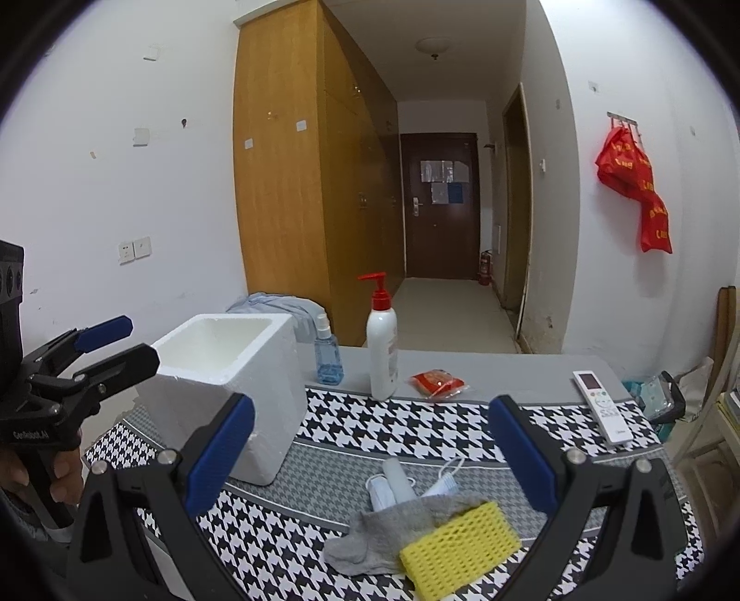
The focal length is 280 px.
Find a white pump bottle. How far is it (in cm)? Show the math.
Position in the image: (382, 351)
Endpoints: (366, 338), (397, 334)
Apparent size = sqrt((397 - 366)^2 + (338 - 334)^2) = 31 px
Real size ≈ 4.6 cm
Distance = focal length * real size / apparent size = 280 * 4.6 / 31 = 41.5 cm
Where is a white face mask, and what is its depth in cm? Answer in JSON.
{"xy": [383, 490], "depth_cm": 26.2}
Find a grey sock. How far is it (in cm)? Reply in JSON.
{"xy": [393, 527], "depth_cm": 19.5}
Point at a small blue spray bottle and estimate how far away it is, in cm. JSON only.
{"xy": [328, 353], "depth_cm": 47.9}
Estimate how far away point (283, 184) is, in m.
1.39
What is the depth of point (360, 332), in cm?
216.0
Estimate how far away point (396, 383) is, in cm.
46.0
